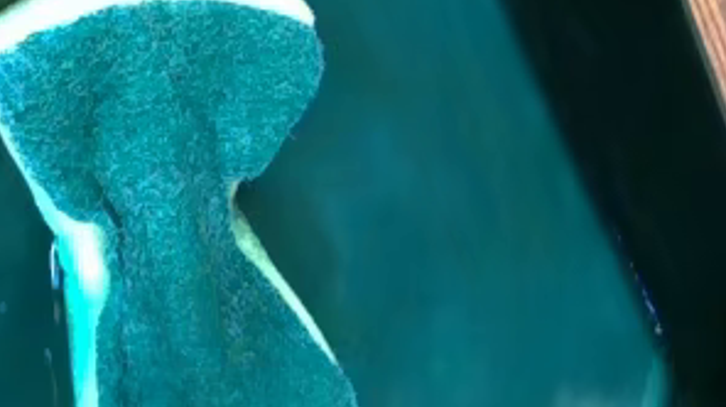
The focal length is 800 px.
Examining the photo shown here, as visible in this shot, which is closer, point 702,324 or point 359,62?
point 359,62

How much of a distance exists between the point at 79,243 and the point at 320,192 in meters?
0.06

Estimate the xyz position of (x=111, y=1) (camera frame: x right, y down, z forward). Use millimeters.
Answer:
(-36, -29, 111)

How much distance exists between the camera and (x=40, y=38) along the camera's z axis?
10.7 cm

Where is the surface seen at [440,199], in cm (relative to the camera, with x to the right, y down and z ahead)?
(1.7, -0.1, 18.4)

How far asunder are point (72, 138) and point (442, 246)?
96mm

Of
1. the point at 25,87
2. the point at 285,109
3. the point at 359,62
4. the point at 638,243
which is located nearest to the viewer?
the point at 25,87

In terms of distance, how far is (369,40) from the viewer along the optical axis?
172mm

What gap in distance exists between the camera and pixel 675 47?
16.1 cm

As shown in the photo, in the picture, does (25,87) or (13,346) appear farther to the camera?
(13,346)

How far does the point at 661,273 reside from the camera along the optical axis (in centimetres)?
20.1

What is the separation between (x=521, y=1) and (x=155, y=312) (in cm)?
10.7

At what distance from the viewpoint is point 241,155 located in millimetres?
130

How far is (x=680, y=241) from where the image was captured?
19.0 centimetres

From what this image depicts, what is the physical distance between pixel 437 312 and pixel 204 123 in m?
0.09

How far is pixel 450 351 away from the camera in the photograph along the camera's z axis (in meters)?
0.19

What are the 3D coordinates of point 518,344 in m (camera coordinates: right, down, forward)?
(0.037, 0.035, 0.199)

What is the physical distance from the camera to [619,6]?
0.545ft

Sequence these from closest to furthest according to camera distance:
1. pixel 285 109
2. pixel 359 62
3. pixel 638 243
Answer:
pixel 285 109 < pixel 359 62 < pixel 638 243

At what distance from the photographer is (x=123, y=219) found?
12.1cm

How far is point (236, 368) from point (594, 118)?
102mm
